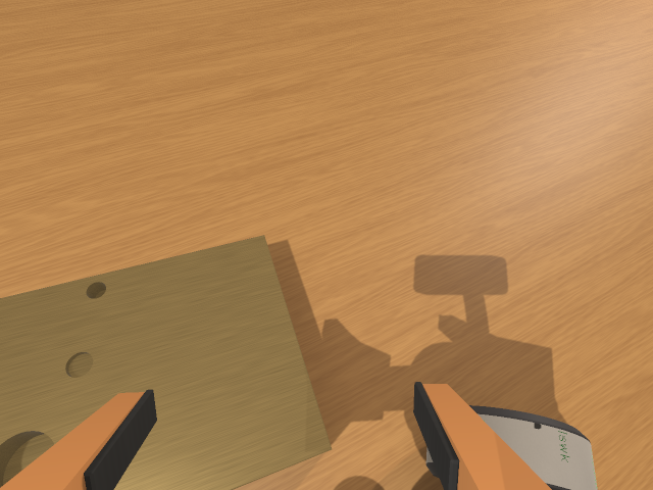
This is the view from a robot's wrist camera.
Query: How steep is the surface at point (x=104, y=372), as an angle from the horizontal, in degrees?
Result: 0
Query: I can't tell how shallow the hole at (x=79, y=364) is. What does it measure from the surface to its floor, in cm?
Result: 0.4
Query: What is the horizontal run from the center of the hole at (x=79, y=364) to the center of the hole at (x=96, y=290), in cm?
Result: 4.8
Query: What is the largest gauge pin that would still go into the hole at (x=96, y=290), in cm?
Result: 1.2
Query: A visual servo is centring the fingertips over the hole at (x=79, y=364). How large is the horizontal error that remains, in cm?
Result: 12.9
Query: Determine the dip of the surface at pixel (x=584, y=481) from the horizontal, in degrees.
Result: 27
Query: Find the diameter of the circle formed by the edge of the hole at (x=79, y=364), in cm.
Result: 1.5
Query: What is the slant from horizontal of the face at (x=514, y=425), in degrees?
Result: 22
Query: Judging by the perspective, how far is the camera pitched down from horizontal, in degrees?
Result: 59
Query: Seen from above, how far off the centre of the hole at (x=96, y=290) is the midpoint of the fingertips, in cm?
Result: 15.3
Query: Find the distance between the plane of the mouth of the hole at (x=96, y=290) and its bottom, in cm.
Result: 1.3
